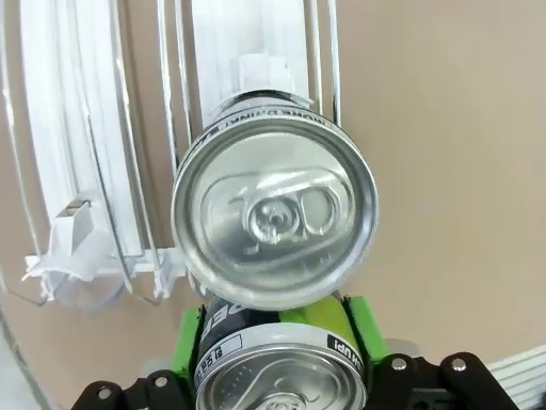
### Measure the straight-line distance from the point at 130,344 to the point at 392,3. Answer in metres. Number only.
0.314

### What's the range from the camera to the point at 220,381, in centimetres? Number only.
9.9

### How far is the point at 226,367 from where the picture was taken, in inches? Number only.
3.9

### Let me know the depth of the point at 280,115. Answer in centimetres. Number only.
9.2

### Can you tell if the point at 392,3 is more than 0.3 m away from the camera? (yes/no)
no

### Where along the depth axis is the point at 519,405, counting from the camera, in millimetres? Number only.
548

